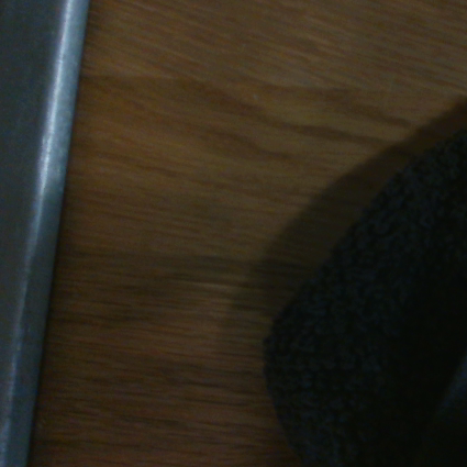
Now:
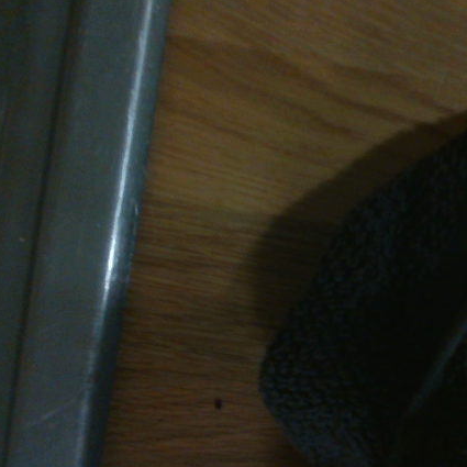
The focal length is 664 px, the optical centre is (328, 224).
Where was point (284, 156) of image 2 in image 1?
[216, 193]
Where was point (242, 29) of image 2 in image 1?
[161, 56]
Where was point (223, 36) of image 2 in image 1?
[141, 66]
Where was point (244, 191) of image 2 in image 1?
[173, 234]
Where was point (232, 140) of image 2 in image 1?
[157, 177]
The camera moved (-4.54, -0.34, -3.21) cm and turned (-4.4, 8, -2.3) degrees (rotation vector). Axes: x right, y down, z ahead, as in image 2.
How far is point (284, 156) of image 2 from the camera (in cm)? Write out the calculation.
In image 1: (216, 193)
Lens distortion: small
Corrected for the turn = (216, 193) rotated by (4.4, -8, 2.3) degrees = (119, 133)
Disparity in x = 119 - 284 = -165 px
Pixels from centre = 119 - 328 = -209 px
Depth = (focal length * move right - pixels from centre * move ahead) / disparity = (664 * (-4.54) - (-209) * (-3.21)) / (-165) = (-3014.56 - 670.89) / (-165) = -3685.45 / (-165) = 22.3 cm
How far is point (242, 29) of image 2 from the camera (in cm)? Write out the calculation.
In image 1: (161, 56)
Lens distortion: small
Corrected for the turn = (161, 56) rotated by (4.4, -8, 2.3) degrees = (61, -18)
Disparity in x = 61 - 242 = -181 px
Pixels from centre = 61 - 328 = -267 px
Depth = (focal length * move right - pixels from centre * move ahead) / disparity = (664 * (-4.54) - (-267) * (-3.21)) / (-181) = (-3014.56 - 857.07) / (-181) = -3871.63 / (-181) = 21.4 cm
